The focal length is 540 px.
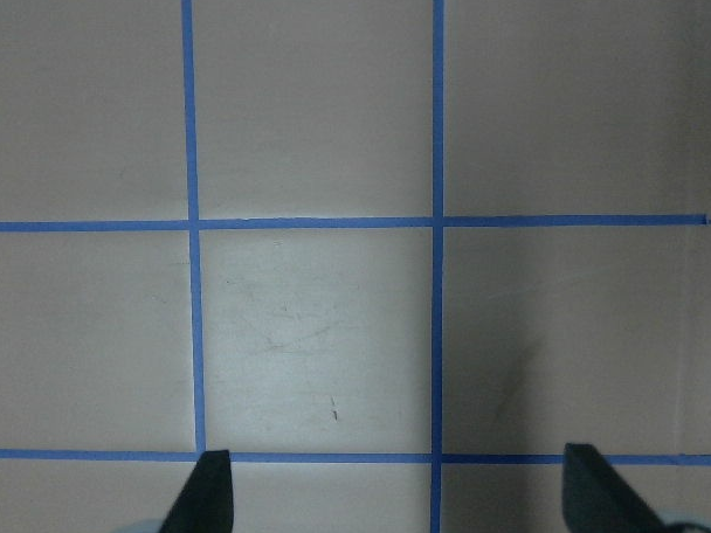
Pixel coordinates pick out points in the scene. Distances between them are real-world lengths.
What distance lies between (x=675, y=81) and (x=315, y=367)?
439 millimetres

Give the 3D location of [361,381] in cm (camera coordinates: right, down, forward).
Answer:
(0.6, 11.6, 54.4)

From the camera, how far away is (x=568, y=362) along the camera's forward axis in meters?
0.536

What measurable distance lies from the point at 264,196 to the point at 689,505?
20.69 inches

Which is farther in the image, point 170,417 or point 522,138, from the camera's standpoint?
point 170,417

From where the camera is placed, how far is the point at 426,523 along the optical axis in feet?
1.822

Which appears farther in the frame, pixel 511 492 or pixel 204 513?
pixel 511 492

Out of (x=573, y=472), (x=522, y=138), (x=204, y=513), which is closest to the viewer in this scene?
(x=204, y=513)

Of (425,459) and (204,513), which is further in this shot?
(425,459)

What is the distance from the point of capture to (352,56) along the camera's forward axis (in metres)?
0.515

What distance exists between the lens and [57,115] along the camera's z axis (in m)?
0.529

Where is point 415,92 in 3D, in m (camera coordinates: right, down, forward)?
(0.057, -0.165, 0.517)

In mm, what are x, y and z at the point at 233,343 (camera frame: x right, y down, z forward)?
(-123, 77, 544)

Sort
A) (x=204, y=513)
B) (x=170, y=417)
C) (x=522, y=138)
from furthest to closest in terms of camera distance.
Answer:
(x=170, y=417), (x=522, y=138), (x=204, y=513)

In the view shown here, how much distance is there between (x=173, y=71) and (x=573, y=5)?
38.3cm

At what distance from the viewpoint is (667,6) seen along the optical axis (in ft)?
1.649

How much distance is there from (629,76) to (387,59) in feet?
0.746

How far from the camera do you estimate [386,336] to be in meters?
0.539

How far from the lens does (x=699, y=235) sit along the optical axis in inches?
20.51

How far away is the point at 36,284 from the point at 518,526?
54.7cm

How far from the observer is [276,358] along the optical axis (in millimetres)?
545

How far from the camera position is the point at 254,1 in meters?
0.514

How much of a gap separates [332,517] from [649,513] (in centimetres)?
49.9
